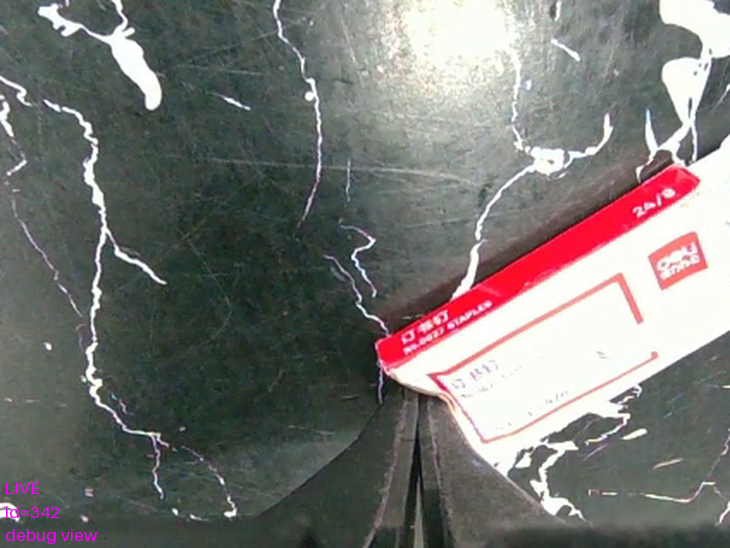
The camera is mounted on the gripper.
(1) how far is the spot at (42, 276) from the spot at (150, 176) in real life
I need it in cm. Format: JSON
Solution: {"answer_cm": 3}
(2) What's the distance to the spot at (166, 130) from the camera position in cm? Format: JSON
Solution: {"answer_cm": 11}
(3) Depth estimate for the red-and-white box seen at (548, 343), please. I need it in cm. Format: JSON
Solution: {"answer_cm": 13}
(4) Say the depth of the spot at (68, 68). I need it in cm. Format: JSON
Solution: {"answer_cm": 10}
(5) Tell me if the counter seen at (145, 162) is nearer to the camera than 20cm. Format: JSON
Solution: {"answer": true}
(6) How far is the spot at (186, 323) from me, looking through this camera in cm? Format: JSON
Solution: {"answer_cm": 13}
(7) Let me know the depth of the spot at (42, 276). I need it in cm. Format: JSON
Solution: {"answer_cm": 12}
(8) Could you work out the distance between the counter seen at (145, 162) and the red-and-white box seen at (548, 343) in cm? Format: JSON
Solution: {"answer_cm": 8}
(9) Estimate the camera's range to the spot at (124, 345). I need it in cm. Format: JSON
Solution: {"answer_cm": 13}
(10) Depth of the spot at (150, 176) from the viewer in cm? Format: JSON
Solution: {"answer_cm": 11}
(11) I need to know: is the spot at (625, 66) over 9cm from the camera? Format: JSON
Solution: {"answer": true}
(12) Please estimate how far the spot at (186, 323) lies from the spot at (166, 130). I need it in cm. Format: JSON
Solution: {"answer_cm": 4}
